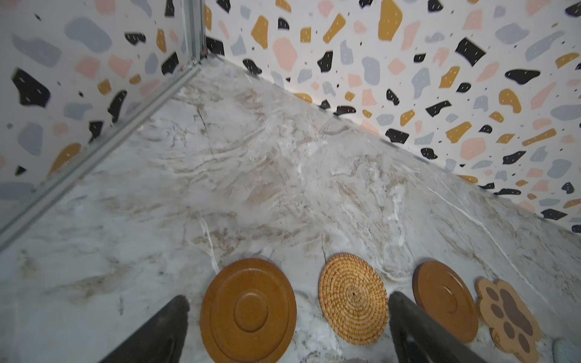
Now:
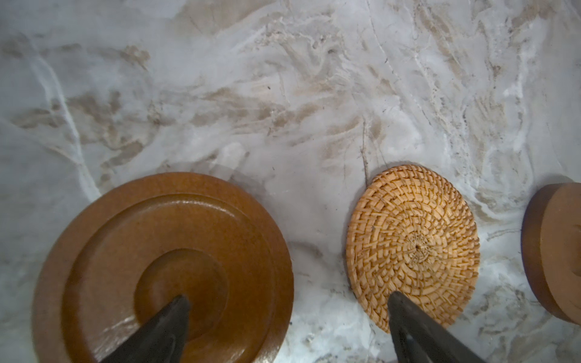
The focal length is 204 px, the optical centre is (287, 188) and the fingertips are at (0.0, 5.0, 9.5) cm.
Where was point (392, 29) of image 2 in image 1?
[330, 195]
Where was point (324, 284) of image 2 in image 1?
[310, 312]
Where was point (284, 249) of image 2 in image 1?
[292, 291]
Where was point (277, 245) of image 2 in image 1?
[289, 289]
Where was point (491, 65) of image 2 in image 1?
[379, 206]
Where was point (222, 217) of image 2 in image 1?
[266, 276]
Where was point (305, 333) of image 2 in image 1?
[303, 338]
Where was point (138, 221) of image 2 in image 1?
[235, 277]
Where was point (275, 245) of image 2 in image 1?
[288, 289]
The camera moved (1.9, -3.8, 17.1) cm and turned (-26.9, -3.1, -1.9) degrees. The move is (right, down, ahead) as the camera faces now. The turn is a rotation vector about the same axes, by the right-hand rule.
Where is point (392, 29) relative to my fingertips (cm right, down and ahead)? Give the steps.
In image 1: (330, 195)
Lens distortion: small, but non-square pixels can throw off triangulation
Depth by eye ≈ 15.0 cm
Right of the camera ≈ 7.8 cm
Down from the camera ≈ -11.0 cm
Offset = (right, down, depth) - fingertips = (7.8, -11.0, 15.0) - (0.0, 5.0, 9.5) = (7.8, -16.0, 5.5) cm
If I closed now, would that point be between the fingertips? no
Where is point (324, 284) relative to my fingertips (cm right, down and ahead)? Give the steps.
In image 1: (310, 312)
Lens distortion: small, but non-square pixels can throw off triangulation
Depth by eye ≈ 12.2 cm
Right of the camera ≈ 2.2 cm
Down from the camera ≈ 5.4 cm
Offset = (right, down, depth) - fingertips = (2.2, 5.4, 12.2) - (0.0, 5.0, 9.5) = (2.2, 0.4, 2.7) cm
If I closed now, would that point be between the fingertips? no
